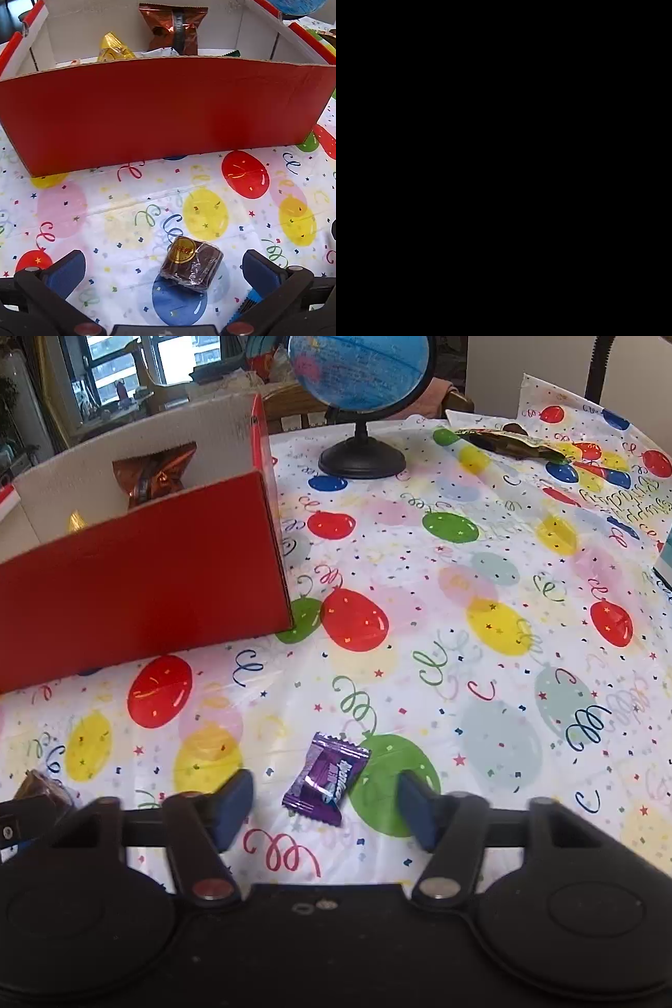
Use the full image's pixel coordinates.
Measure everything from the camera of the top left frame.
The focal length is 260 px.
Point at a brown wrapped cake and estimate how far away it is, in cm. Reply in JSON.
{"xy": [190, 262], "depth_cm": 16.1}
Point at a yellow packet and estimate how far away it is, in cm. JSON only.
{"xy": [113, 48], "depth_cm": 27.5}
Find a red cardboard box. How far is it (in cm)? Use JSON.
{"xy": [167, 112], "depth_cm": 18.2}
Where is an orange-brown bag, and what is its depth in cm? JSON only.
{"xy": [174, 29], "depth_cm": 27.1}
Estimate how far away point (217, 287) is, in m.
0.177
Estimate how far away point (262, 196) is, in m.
0.219
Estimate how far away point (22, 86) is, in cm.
13.5
